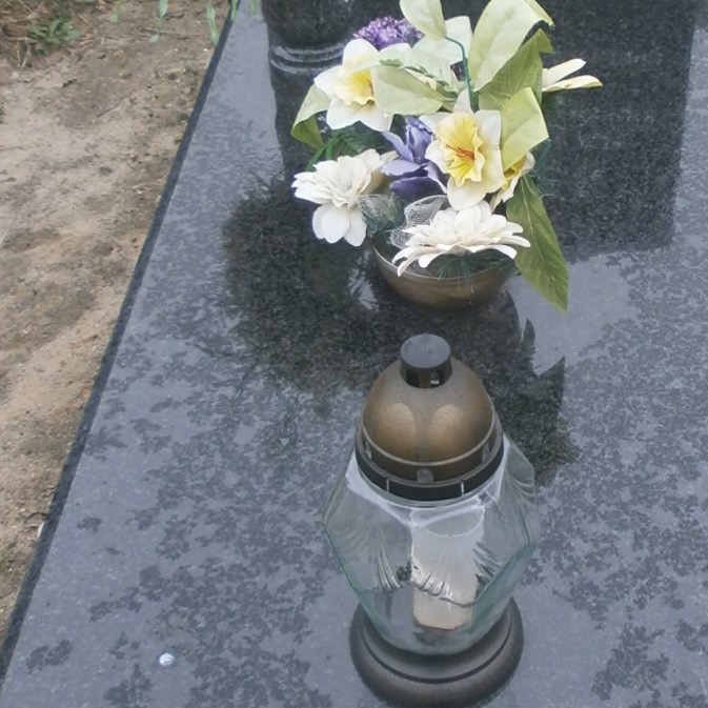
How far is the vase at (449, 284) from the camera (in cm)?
158.7
